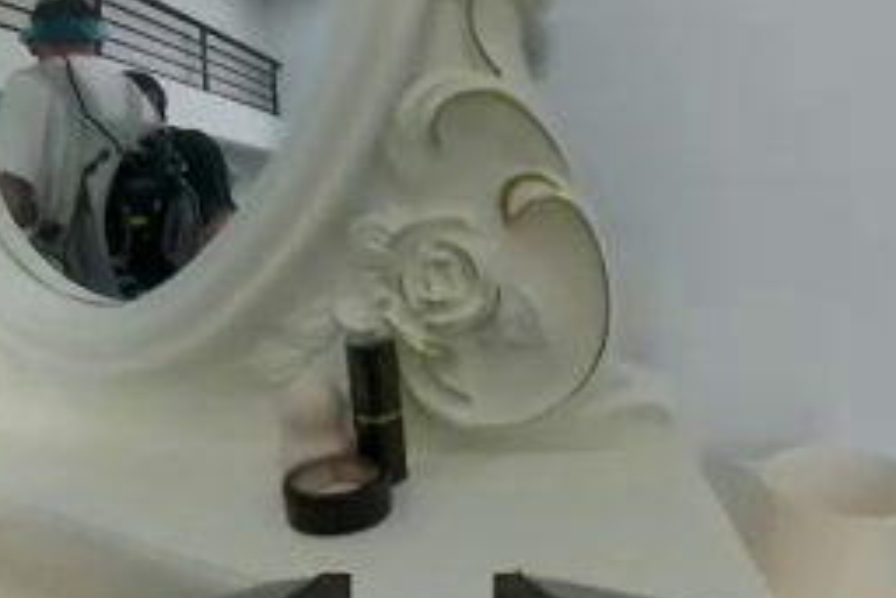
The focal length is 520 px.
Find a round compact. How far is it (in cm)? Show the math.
Position in the image: (334, 491)
Opposite edges: (288, 500), (389, 488)
Size in pixels = √((389 − 288)² + (500 − 488)²) = 102 px
Real size ≈ 4.3 cm
Depth = focal length × real size / size in pixels = 520 × 4.3 / 102 = 21.9 cm
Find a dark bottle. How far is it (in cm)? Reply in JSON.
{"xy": [376, 407], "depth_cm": 24.7}
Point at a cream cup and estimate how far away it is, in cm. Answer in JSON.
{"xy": [841, 526], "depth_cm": 16.3}
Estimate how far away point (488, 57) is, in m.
0.247
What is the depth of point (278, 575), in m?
0.181
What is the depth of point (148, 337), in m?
0.316
